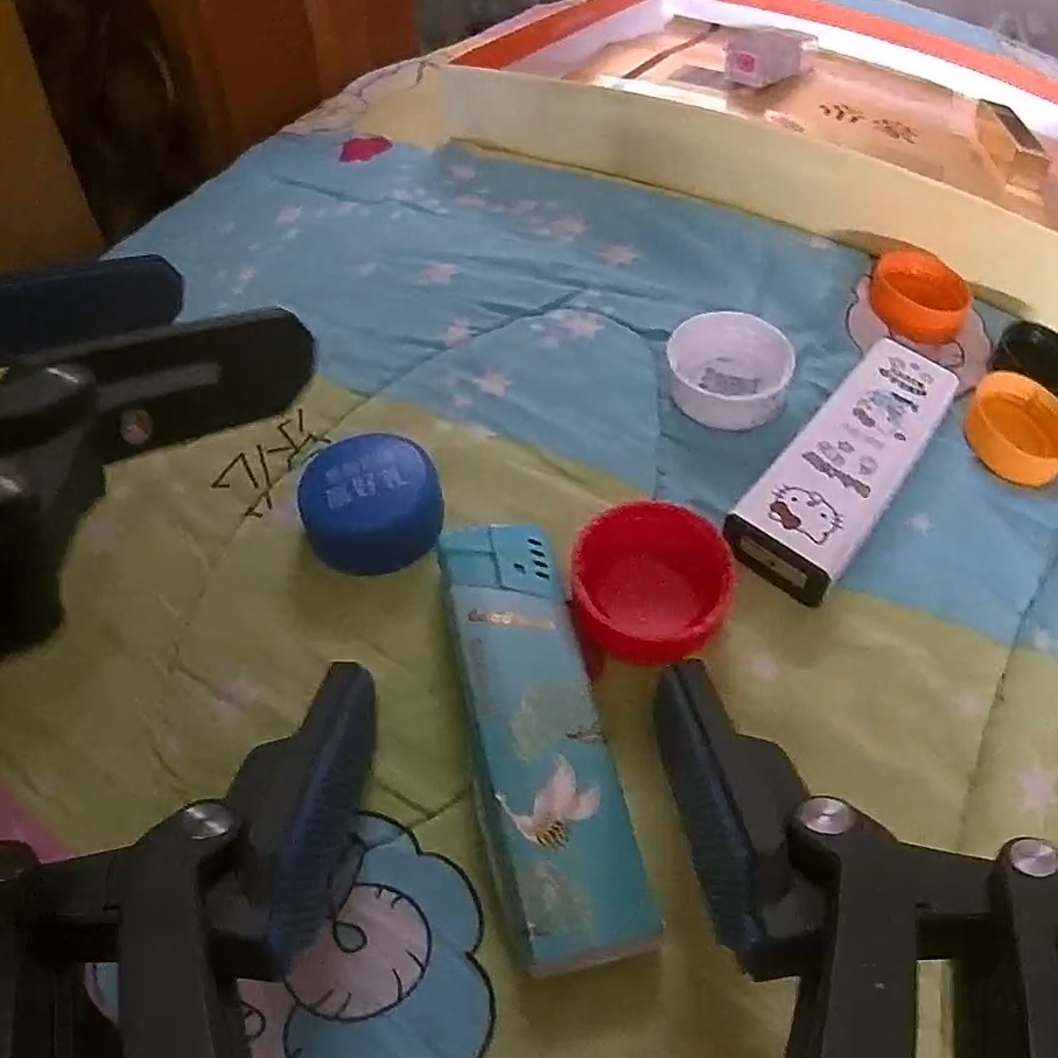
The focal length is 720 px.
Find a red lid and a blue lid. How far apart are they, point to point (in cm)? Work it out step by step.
Red lid: pixel (649, 570), depth ≈ 13.6 cm
Blue lid: pixel (370, 497), depth ≈ 14.0 cm
Difference across the image ≈ 5.6 cm
Depth difference = 14.0 - 13.6 = 0.4 cm
Total distance = sqrt(difference across the image^2 + depth difference^2) = sqrt(5.6^2 + 0.4^2) = 5.6 cm
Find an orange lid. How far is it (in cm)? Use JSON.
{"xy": [1017, 428], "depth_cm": 15.2}
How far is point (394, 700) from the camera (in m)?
0.128
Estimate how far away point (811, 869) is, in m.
0.071
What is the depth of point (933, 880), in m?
0.067
